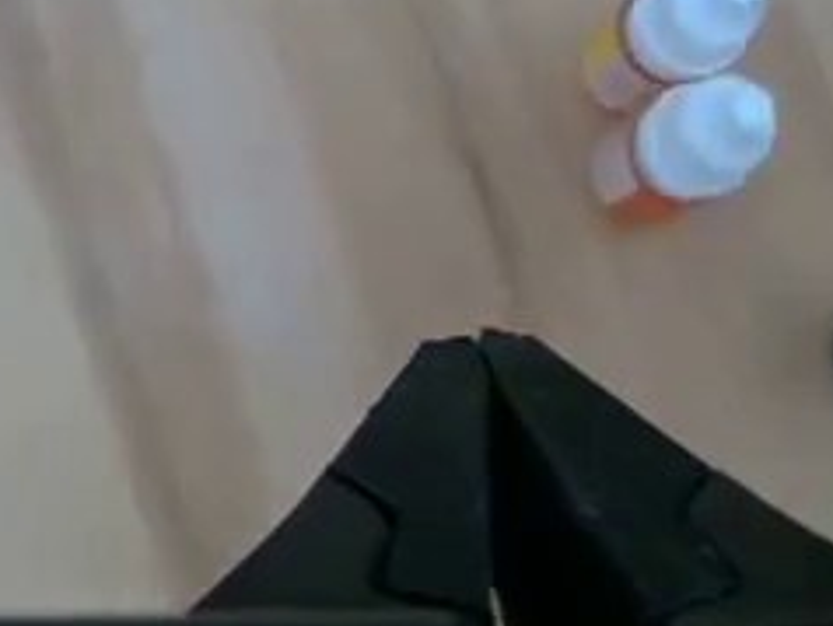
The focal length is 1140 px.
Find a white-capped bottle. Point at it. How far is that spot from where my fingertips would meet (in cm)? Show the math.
Where the fingertips would meet: pixel (467, 365), depth ≈ 11.0 cm
White-capped bottle: pixel (684, 152), depth ≈ 16.2 cm
Forward = object depth - fingertip depth = 16.2 - 11.0 = 5.2 cm
Right of the fingertips ≈ 3.6 cm
Down from the fingertips ≈ -2.1 cm
Total distance = sqrt(forward^2 + right^2 + down^2) = sqrt(5.2^2 + 3.6^2 + (-2.1)^2) = 6.7 cm
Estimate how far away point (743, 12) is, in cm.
16.2
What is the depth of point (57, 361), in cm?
18.7
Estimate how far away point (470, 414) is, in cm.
8.6
